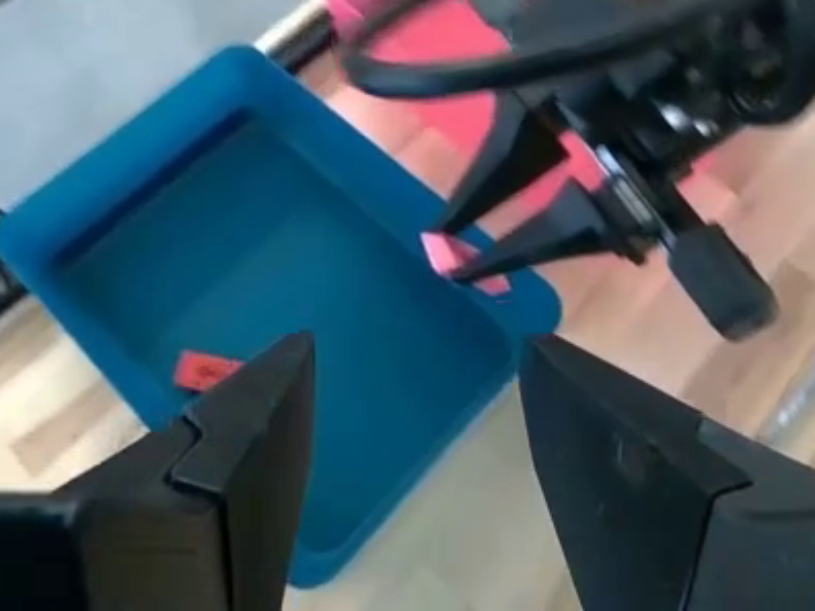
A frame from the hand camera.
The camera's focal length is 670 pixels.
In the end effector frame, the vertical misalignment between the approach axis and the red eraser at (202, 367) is 13.7 centimetres down.
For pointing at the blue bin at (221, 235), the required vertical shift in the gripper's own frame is down.
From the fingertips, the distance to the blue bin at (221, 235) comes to 32.9 centimetres.
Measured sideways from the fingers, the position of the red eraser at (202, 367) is 10.5 centimetres to the left.
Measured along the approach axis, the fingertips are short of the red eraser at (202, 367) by 23.5 centimetres.
